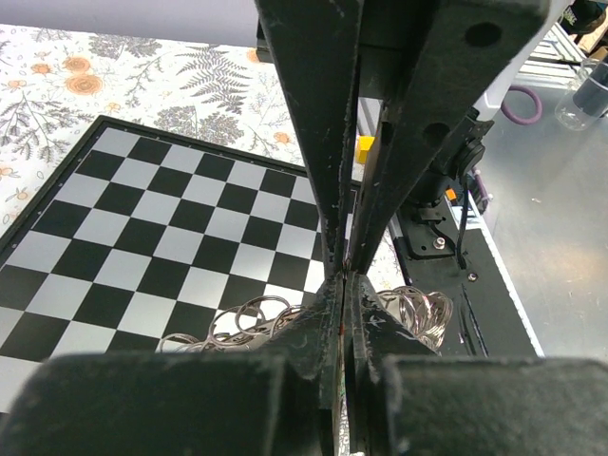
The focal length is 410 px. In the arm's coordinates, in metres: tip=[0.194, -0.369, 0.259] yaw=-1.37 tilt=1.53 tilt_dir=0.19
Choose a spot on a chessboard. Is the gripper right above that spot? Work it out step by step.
Chessboard: at (164, 232)
Where the gripper would land: (349, 283)
Offset right in the image ≈ -0.137 m
Offset up in the image ≈ 0.163 m
Image right, in the arm's axes = (cos(yaw), sin(yaw)) = (cos(-1.37), sin(-1.37)) = (0.199, -0.980)
Image up, in the arm's axes = (-sin(yaw), cos(yaw)) = (0.980, 0.199)
Move = offset right · image right + offset up · image up = -0.137 · (0.199, -0.980) + 0.163 · (0.980, 0.199) = (0.132, 0.167) m
Target = tip + move = (0.194, -0.369) + (0.132, 0.167) = (0.326, -0.202) m
Length of the move = √(0.132² + 0.167²) = 0.213 m
Lined up (within 0.02 m)? 0.213 ≥ 0.02, so no
